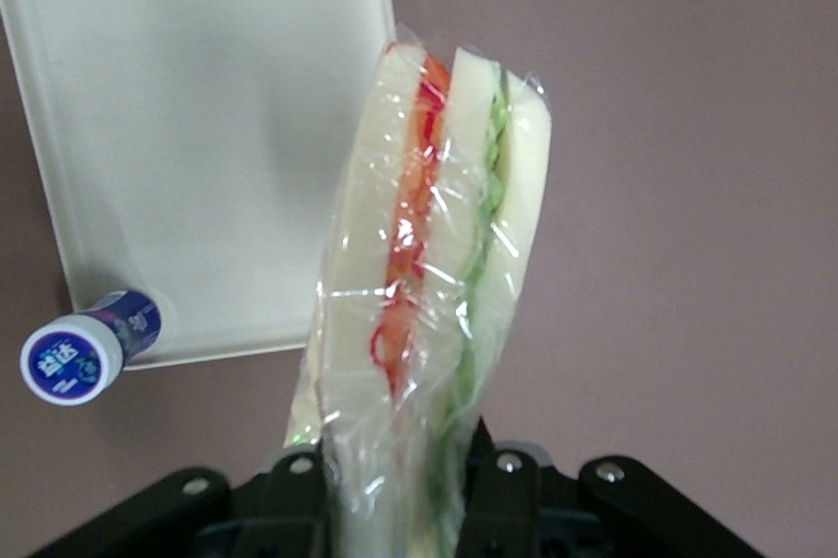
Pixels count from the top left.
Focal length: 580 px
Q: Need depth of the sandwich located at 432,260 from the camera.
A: 0.129 meters
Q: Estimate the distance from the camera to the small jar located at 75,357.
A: 0.361 meters
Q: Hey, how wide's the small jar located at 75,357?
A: 0.050 meters
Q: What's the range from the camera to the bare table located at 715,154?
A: 0.449 meters
